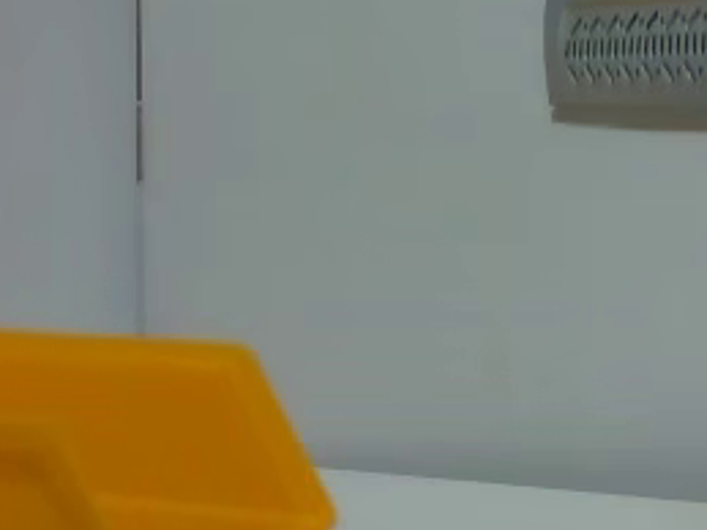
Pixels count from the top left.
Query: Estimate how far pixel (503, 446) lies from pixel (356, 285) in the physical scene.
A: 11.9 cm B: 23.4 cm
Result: A
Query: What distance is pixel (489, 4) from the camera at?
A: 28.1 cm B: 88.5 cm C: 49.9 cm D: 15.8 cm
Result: B
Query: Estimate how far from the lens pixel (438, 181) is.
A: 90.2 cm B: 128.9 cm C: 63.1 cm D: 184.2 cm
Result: A
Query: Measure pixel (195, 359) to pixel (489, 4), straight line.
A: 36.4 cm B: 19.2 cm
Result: A
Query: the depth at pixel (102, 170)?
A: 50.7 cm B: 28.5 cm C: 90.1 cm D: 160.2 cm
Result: C
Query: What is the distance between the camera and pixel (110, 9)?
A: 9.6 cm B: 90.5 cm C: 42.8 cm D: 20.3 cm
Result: B
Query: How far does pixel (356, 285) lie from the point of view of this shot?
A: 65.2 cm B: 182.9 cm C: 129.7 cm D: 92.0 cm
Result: D
